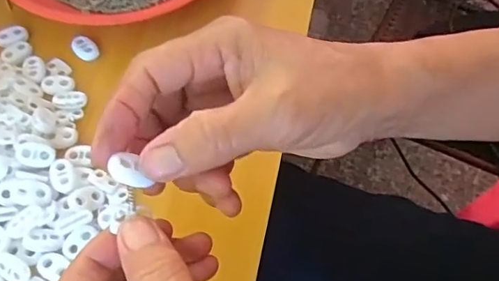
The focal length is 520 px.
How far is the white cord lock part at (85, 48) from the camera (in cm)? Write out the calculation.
Edge pixels: (71, 48), (99, 48)
True size ≈ 2.0 cm
Apparent size = 99 - 71 = 28 px
Depth = focal length × true size / apparent size = 520 × 2.0 / 28 = 37.1 cm
